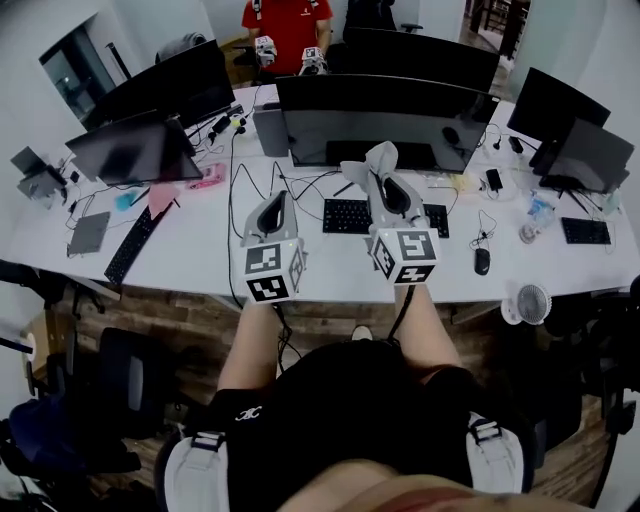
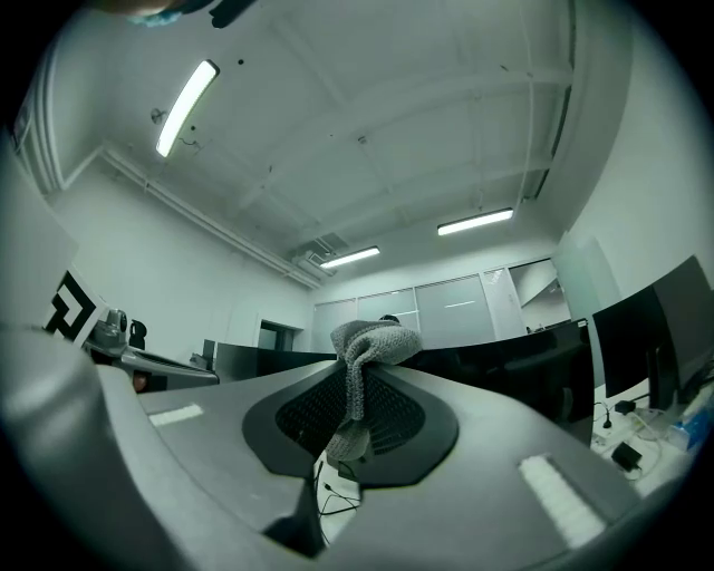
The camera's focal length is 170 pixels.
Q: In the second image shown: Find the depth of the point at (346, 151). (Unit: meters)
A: Looks like 1.96 m.
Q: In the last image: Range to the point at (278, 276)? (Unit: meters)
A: Roughly 3.56 m from the viewpoint.
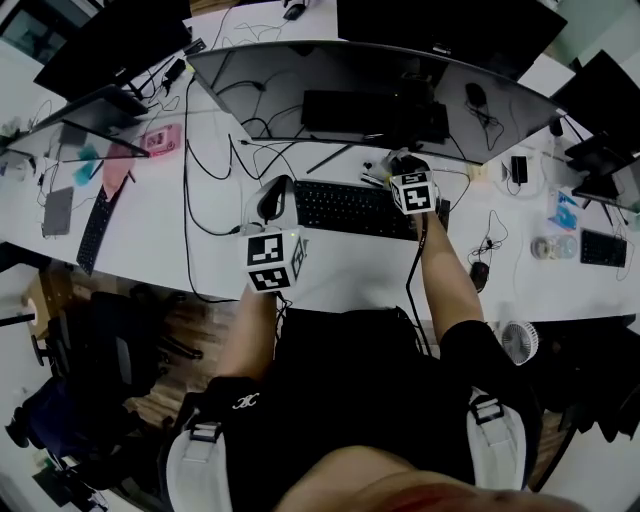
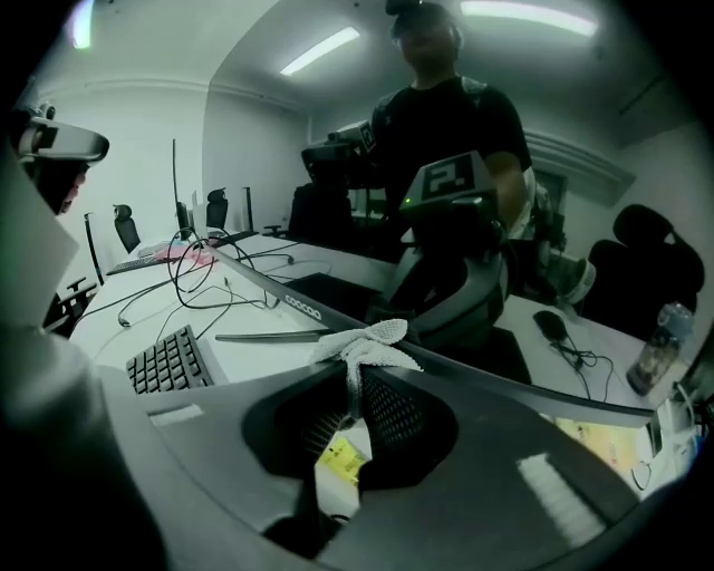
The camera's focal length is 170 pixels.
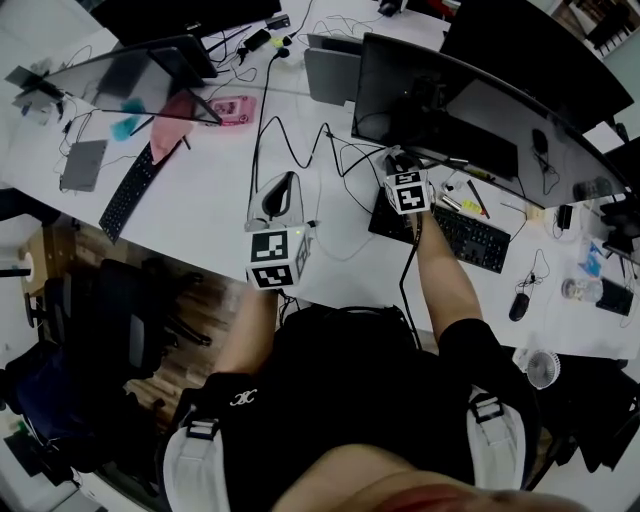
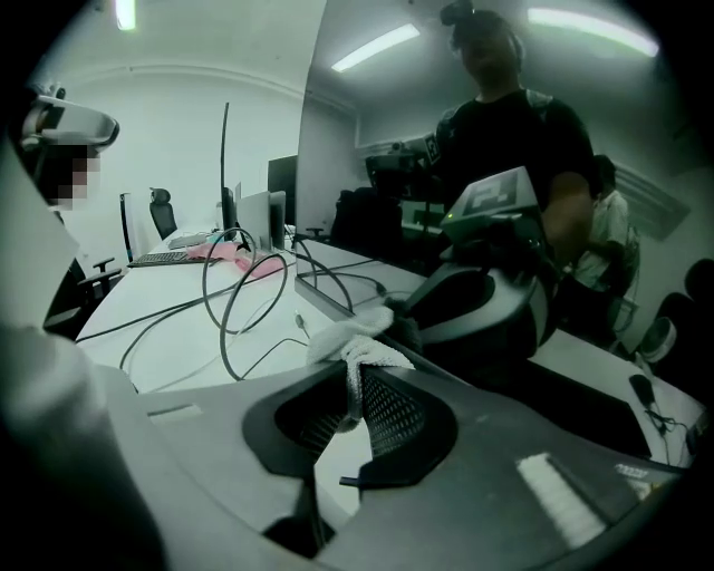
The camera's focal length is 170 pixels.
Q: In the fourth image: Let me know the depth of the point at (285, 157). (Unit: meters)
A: Looks like 2.80 m.
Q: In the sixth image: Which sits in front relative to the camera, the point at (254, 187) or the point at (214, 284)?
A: Should be the point at (214, 284).
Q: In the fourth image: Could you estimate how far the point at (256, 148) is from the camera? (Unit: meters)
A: Its depth is about 2.28 m.
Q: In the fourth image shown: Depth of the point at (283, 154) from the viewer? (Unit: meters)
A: Maybe 2.76 m.
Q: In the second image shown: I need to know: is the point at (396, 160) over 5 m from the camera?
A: nope
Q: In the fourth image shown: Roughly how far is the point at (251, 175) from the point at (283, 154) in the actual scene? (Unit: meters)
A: Straight line: 0.85 m.
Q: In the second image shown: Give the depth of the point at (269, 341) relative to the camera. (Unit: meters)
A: Close to 3.38 m.
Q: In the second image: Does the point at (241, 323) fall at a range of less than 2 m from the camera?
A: nope
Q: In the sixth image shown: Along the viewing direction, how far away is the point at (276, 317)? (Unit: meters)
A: About 0.30 m from the camera.
